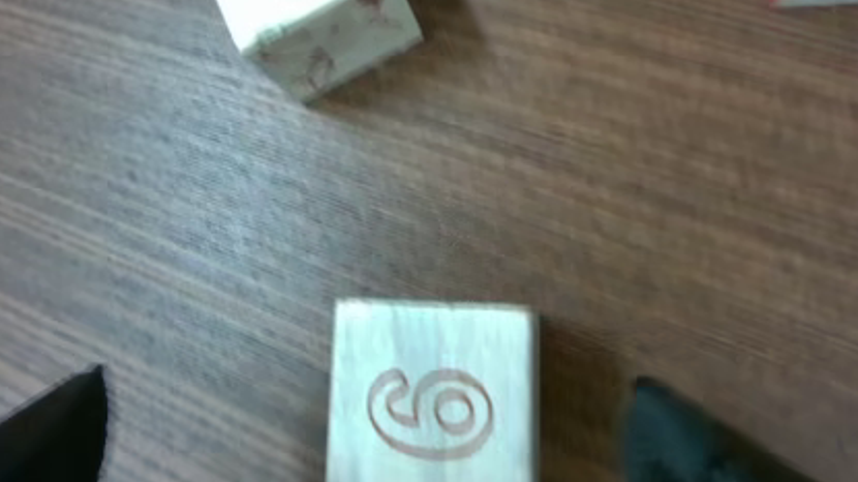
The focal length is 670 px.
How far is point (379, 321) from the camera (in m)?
0.101
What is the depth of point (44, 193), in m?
0.158
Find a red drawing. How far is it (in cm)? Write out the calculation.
Position in the image: (439, 431)
Edge pixels: (369, 414), (493, 414)
Apparent size = 493 − 369 = 124 px
Real size ≈ 1.8 cm
Depth = focal length × real size / apparent size = 670 × 1.8 / 124 = 9.7 cm
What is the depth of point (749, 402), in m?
0.112
